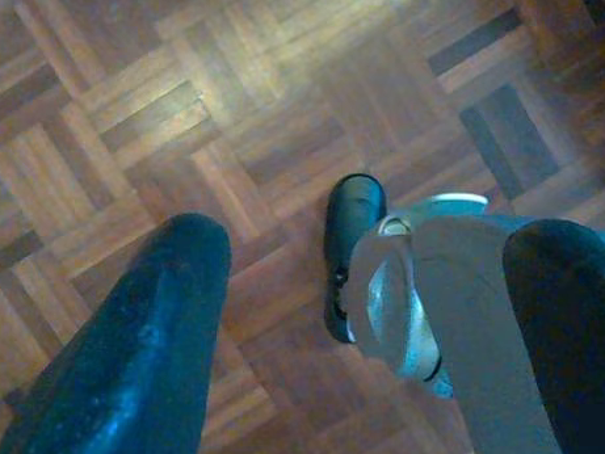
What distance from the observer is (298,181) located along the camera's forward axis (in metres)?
0.65

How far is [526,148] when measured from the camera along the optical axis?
0.64 meters

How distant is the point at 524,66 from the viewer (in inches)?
24.67

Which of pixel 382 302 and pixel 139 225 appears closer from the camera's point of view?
pixel 382 302

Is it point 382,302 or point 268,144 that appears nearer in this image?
point 382,302

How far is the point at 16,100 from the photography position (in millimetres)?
652

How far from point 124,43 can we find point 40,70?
106 mm

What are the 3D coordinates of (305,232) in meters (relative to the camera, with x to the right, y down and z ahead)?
(0.003, 0.007, 0.655)

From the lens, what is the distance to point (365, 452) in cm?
68.1

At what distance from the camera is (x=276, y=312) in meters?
0.67

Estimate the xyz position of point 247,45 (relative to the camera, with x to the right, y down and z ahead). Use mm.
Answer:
(-65, -215, 629)

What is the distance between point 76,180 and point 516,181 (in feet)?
1.76

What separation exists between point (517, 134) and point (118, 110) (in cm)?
48.4

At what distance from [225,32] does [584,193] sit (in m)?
0.48

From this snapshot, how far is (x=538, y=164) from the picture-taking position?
0.64 meters

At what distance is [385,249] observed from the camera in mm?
322

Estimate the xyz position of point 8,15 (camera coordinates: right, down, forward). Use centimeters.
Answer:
(-35.0, -25.3, 64.4)

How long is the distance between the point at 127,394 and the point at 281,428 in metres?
0.67

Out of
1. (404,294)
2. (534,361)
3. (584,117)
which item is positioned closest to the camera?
(534,361)

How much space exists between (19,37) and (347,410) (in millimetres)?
605

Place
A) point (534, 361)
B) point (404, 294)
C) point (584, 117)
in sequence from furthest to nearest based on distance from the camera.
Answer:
point (584, 117) → point (404, 294) → point (534, 361)

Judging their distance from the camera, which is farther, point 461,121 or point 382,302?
point 461,121

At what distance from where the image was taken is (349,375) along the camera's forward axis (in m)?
0.67
